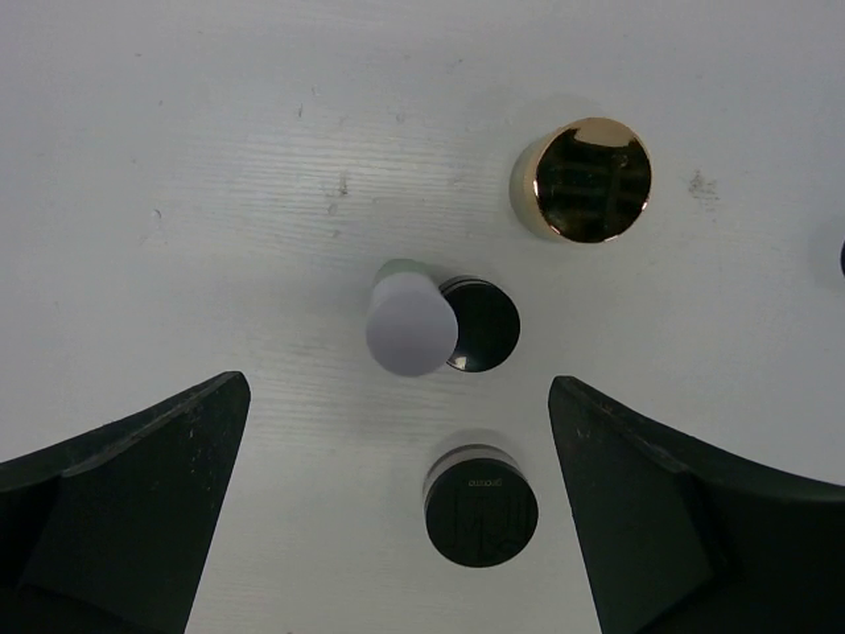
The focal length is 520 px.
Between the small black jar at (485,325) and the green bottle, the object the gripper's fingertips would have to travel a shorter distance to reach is the green bottle.
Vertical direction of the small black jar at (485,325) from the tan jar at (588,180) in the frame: down
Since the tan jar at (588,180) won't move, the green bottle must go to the right in the image to meet it.
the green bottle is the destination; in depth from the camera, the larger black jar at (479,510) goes closer
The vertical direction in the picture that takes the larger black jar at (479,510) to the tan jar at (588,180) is up.
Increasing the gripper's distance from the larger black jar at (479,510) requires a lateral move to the left.
